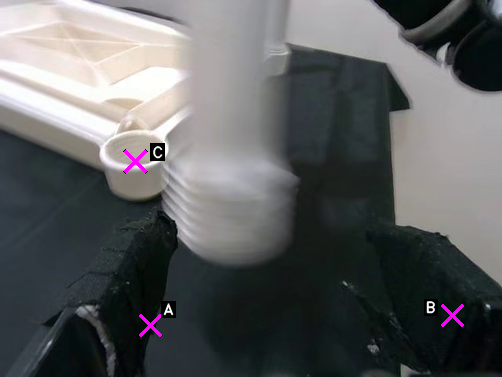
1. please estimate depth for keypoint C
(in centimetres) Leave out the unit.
28
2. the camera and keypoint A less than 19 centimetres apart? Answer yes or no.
yes
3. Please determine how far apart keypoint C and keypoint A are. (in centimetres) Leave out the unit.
22
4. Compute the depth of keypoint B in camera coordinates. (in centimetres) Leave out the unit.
7
